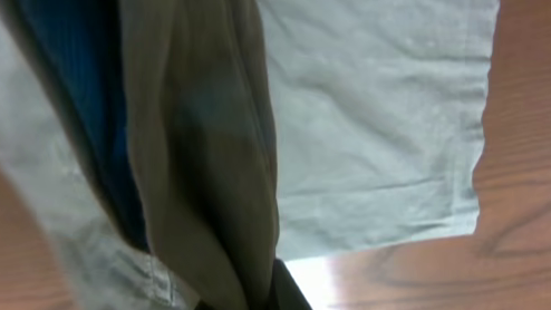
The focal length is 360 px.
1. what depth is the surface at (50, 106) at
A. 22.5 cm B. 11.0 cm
A. 22.5 cm
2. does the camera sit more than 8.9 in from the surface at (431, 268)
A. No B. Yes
B. Yes
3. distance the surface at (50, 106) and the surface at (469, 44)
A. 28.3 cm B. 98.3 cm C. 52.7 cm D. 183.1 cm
A. 28.3 cm
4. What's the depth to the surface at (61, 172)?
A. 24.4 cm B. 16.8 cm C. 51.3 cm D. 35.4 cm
A. 24.4 cm
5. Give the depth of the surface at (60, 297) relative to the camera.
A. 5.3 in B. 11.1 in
B. 11.1 in
